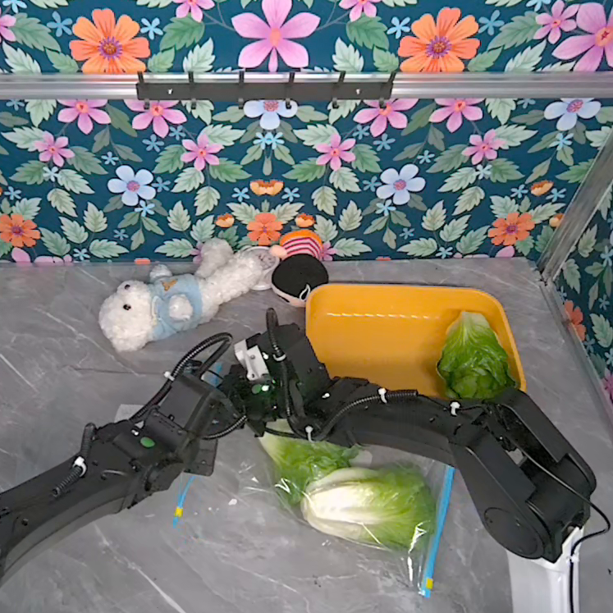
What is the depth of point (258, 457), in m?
0.892
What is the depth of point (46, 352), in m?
1.099
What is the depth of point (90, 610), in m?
0.822
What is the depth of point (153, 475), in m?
0.619
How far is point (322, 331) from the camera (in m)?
1.104
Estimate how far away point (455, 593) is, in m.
0.834
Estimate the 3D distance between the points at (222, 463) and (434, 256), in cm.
63.5
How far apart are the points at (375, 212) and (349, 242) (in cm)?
8.4
